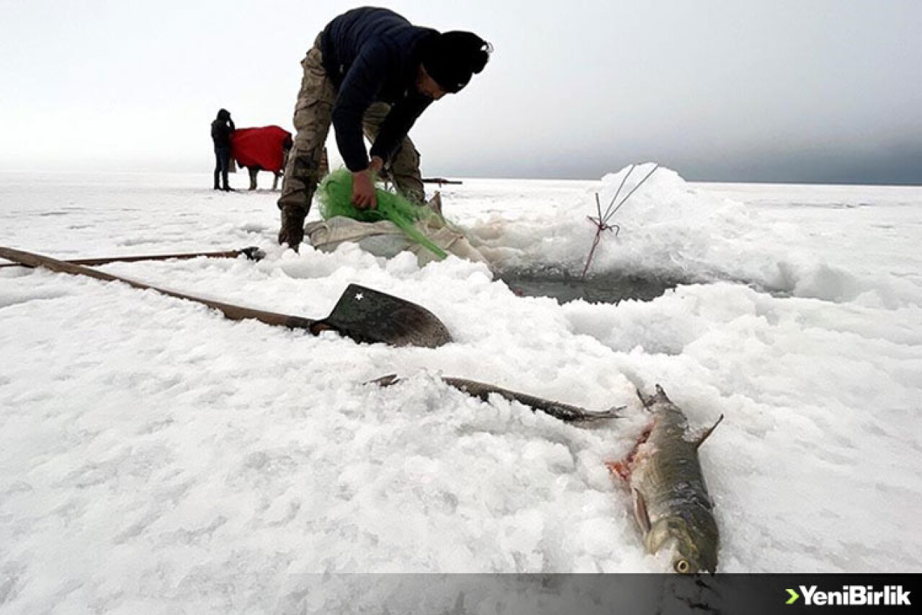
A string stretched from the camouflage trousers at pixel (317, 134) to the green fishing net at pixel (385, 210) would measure 0.53 m.
